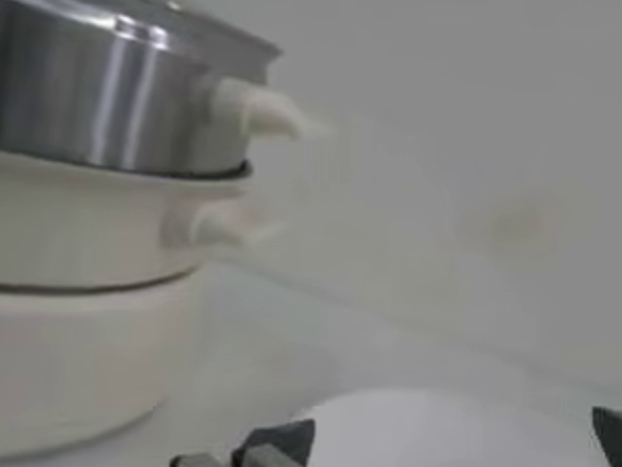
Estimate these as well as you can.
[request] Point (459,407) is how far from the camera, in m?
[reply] Measured from the camera, point (459,407) is 0.486 m away.
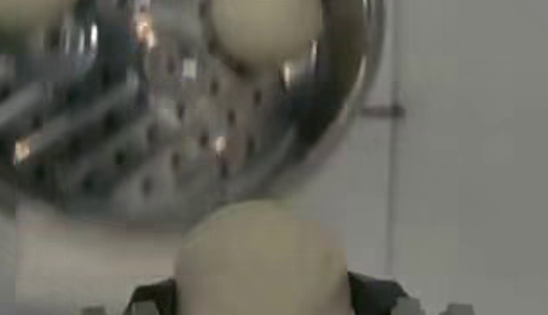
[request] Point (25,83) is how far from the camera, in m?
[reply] Measured from the camera, point (25,83) is 0.320 m away.
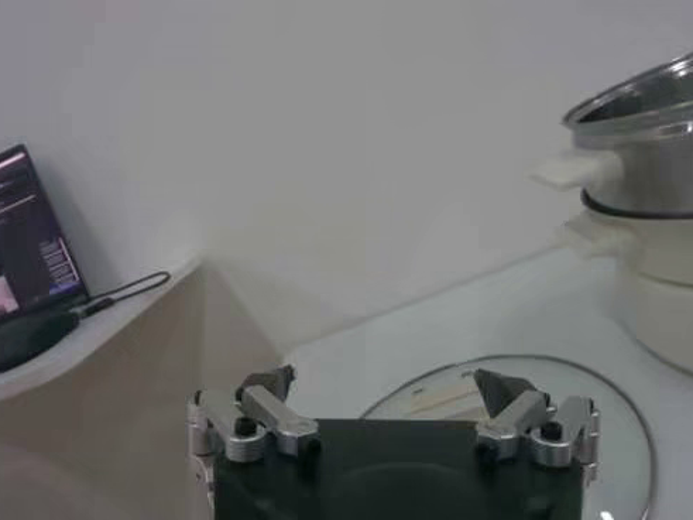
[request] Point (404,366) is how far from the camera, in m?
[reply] Measured from the camera, point (404,366) is 0.571 m away.
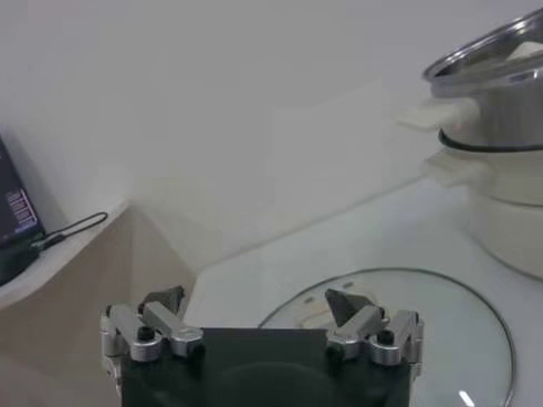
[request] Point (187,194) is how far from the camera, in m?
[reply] Measured from the camera, point (187,194) is 0.722 m away.
